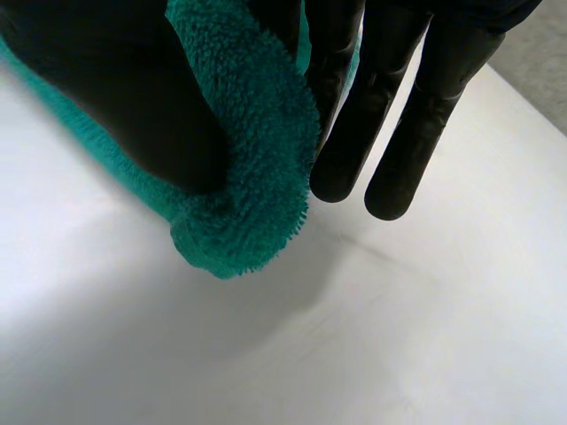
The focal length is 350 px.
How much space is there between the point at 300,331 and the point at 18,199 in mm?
135

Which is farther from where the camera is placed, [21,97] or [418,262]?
[418,262]

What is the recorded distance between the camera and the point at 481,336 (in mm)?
207

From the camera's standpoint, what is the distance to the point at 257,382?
0.143 m

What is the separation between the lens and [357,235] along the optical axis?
8.27 inches

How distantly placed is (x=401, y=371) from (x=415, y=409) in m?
0.017

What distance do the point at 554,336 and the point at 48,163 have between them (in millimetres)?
320

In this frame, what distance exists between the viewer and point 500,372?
7.77 inches

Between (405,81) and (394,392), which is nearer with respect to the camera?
(394,392)

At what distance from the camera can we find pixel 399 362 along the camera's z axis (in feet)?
0.570

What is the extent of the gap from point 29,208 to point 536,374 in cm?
28.5

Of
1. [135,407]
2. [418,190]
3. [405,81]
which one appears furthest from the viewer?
[405,81]

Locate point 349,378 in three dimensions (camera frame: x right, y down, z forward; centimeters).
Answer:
(3.2, 7.8, 15.9)

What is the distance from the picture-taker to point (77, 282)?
138 mm

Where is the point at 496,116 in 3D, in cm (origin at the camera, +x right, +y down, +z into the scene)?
(26.9, -11.6, 43.1)

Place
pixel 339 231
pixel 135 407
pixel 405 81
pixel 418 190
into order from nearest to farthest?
pixel 135 407 → pixel 339 231 → pixel 418 190 → pixel 405 81

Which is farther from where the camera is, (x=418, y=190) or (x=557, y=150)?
(x=557, y=150)

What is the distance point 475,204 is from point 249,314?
0.733 ft

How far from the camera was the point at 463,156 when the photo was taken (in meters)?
0.326

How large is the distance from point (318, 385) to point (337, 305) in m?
0.040

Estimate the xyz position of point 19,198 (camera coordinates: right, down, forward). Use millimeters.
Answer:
(-110, -5, 145)

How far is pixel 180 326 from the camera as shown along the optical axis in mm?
144

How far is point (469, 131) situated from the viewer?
365 mm
